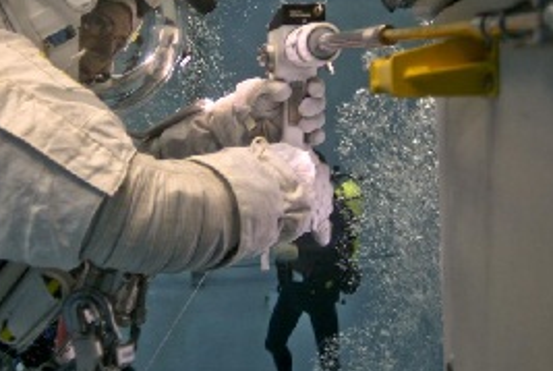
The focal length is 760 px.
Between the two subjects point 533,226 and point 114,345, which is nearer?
point 533,226

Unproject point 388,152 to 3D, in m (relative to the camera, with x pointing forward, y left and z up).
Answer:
(6.64, -0.96, 0.30)

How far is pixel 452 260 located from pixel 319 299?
3412 millimetres

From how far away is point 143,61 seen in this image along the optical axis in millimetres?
2004

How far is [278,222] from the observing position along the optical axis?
1689mm

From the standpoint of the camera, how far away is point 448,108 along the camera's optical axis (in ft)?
4.11

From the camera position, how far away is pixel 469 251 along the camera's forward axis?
1.14 meters

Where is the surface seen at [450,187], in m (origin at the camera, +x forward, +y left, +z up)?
(1.26, -0.28, 0.00)

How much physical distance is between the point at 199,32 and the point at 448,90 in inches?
201

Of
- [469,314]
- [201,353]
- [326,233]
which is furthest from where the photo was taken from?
[201,353]

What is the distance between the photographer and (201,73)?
5.78 meters

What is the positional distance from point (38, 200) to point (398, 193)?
18.3ft

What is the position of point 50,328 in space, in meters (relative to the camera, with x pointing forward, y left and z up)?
(2.17, 0.64, -0.40)

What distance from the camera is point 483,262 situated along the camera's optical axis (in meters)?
1.06

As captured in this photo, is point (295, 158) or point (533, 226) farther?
point (295, 158)

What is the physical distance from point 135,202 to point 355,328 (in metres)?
5.18

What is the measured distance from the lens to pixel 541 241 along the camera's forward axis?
864 millimetres

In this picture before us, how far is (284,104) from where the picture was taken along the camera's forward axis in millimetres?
2074

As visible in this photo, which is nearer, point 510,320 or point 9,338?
point 510,320

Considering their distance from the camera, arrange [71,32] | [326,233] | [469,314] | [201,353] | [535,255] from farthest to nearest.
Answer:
[201,353] → [326,233] → [71,32] → [469,314] → [535,255]

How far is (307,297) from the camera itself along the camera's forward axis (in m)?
4.60

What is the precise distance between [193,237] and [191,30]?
4.44m

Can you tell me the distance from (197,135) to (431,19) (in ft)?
2.94
